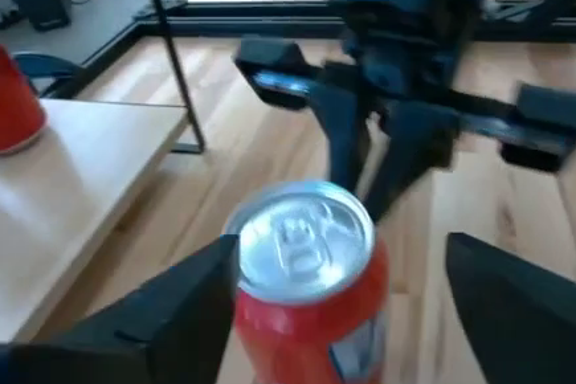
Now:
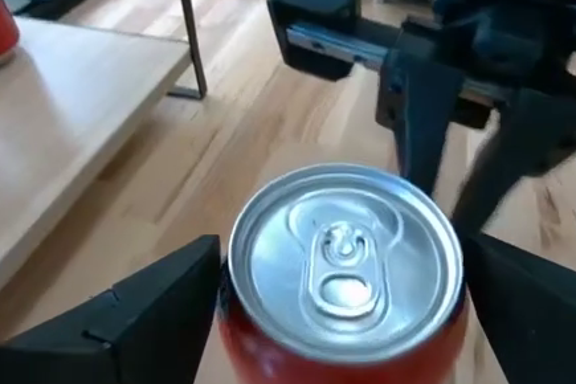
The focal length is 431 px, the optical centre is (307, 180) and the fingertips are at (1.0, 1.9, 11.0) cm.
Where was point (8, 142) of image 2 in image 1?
[41, 207]
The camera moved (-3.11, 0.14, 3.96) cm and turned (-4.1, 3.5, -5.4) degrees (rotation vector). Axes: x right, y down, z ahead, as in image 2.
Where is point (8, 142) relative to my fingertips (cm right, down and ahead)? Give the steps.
In image 1: (41, 207)
Lens distortion: small
With the camera's turn undone = (41, 207) rotated by (4.1, -3.5, 5.4) degrees = (3, 149)
Disparity in y = 149 - 142 = 7 px, too small to triangulate
Depth ~ 24.0 cm
Right of the camera ~ -16.9 cm
Down from the camera ~ -2.1 cm
From the fingertips = (right, down, depth) - fingertips = (-16.9, -2.1, 24.0) - (1.0, 1.9, 11.0) = (-17.9, -4.0, 13.0) cm
Between the fingers? no
